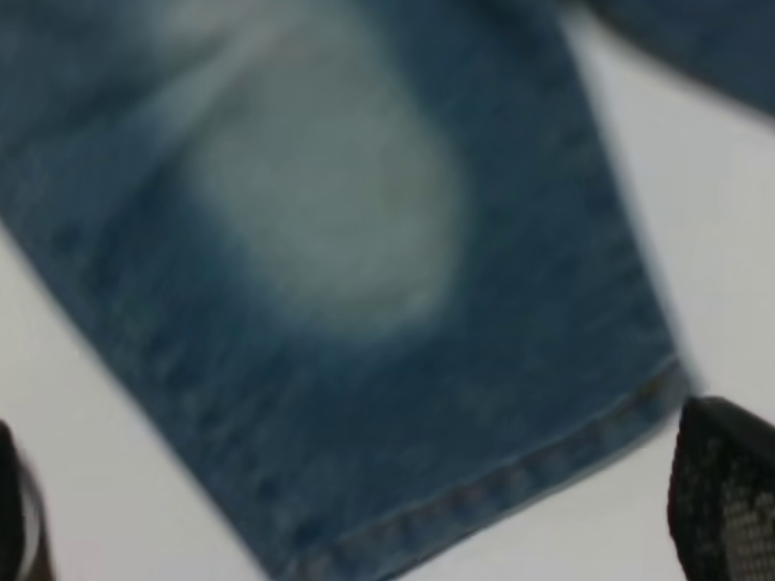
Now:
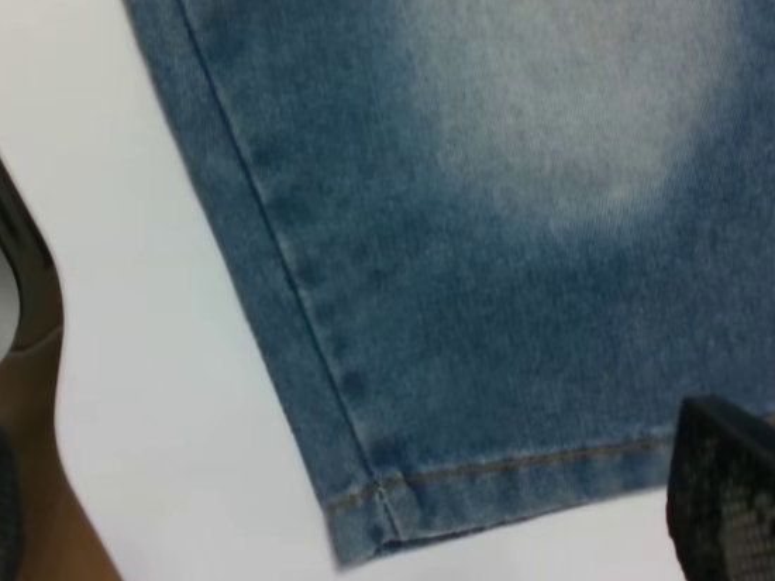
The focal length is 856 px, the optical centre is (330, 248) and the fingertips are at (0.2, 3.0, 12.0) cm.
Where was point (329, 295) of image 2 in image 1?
[231, 429]
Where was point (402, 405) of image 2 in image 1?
[310, 495]
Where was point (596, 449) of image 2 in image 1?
[468, 487]
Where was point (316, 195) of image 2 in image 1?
[202, 359]
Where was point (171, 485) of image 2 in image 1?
out of view
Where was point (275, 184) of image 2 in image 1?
[170, 358]
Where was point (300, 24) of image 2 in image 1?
[156, 249]
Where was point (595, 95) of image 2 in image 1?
[378, 236]
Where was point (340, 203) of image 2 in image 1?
[220, 361]
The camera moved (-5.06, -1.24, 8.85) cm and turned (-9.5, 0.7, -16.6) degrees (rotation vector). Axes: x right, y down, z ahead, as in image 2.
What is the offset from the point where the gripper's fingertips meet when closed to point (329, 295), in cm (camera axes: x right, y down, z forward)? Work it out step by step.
Match in image 1: (231, 429)
Lens distortion: small
Corrected for the turn = (231, 429) rotated by (9.5, -0.7, 16.6) degrees = (196, 250)
Shift in x = 196 - 329 = -133 px
Pixels from centre = 196 - 330 = -134 px
Depth = (focal length * move right - pixels from centre * move ahead) / shift = (856 * (-5.06) - (-134) * 8.85) / (-133) = (-4331.36 - (-1185.9)) / (-133) = -3145.46 / (-133) = 23.7 cm
Right of the camera = (x - centre x) * depth / focal length = (329 - 330) * 23.7 / 856 = 0.0 cm
Down from the camera = (y - centre y) * depth / focal length = (295 - 248) * 23.7 / 856 = 1.3 cm
From the fingertips = (right, down, depth) - fingertips = (0.0, 1.3, 23.7) - (0.2, 3.0, 12.0) = (-0.2, -1.7, 11.7) cm
Between the fingers? no
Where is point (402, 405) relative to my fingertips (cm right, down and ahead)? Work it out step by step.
Match in image 1: (310, 495)
Lens distortion: small
Corrected for the turn = (310, 495) rotated by (9.5, -0.7, 16.6) degrees = (253, 332)
Shift in x = 253 - 402 = -149 px
Pixels from centre = 253 - 330 = -77 px
Depth = (focal length * move right - pixels from centre * move ahead) / shift = (856 * (-5.06) - (-77) * 8.85) / (-149) = (-4331.36 - (-681.45)) / (-149) = -3649.91 / (-149) = 24.5 cm
Right of the camera = (x - centre x) * depth / focal length = (402 - 330) * 24.5 / 856 = 2.1 cm
Down from the camera = (y - centre y) * depth / focal length = (405 - 248) * 24.5 / 856 = 4.5 cm
From the fingertips = (right, down, depth) - fingertips = (2.1, 4.5, 24.5) - (0.2, 3.0, 12.0) = (1.9, 1.5, 12.5) cm
Between the fingers? no
